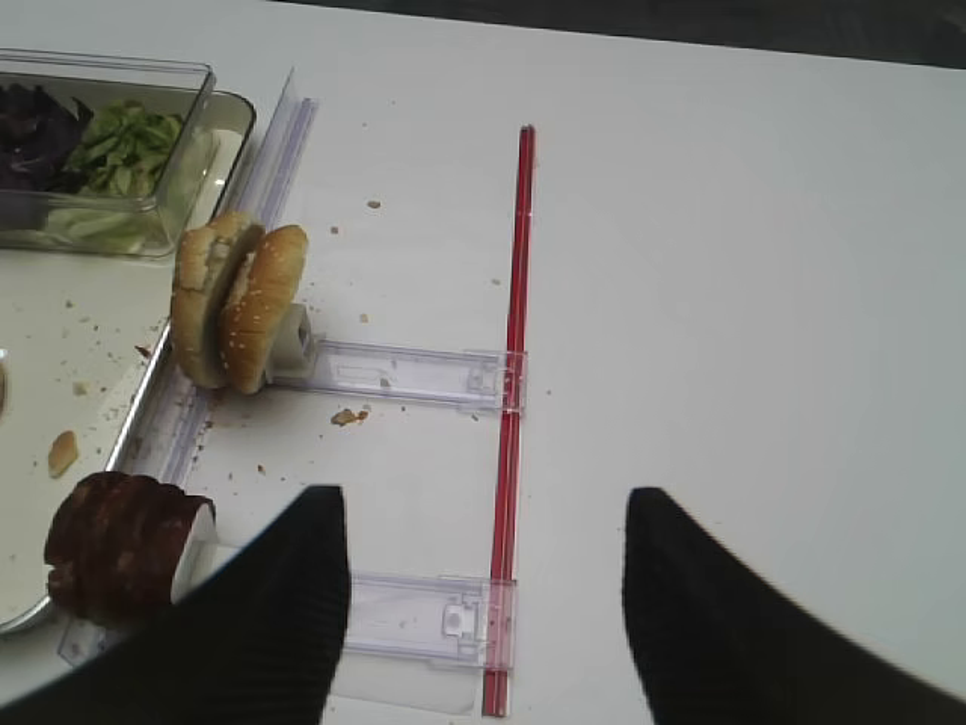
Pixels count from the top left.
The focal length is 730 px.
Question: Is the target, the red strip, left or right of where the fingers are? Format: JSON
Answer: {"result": "right"}

